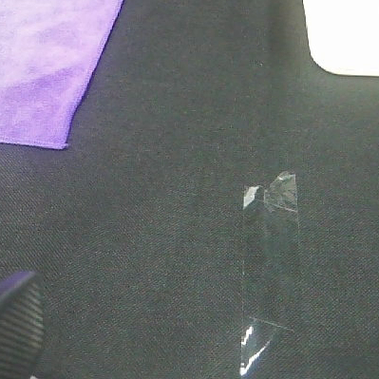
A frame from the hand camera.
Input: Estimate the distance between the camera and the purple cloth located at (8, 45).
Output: 46.7 centimeters
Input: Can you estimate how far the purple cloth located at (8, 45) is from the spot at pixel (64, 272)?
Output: 24.4 centimeters
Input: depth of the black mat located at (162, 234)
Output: 36.4 centimeters
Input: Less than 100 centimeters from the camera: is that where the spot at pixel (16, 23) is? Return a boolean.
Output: true
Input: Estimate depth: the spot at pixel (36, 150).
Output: 40.6 centimeters
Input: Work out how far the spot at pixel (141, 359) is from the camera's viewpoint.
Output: 31.6 centimeters
